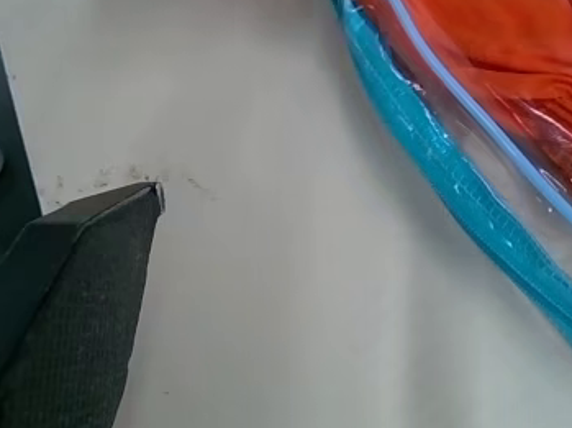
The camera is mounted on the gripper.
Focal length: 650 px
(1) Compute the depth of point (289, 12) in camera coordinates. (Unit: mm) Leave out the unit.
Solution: 256
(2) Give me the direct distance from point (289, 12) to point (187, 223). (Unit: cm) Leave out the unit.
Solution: 9.7
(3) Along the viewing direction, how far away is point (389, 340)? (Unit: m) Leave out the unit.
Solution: 0.196
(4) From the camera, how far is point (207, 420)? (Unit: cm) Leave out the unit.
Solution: 19.4
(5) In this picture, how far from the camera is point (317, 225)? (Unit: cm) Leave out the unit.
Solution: 21.6
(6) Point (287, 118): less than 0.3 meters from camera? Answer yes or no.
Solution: yes
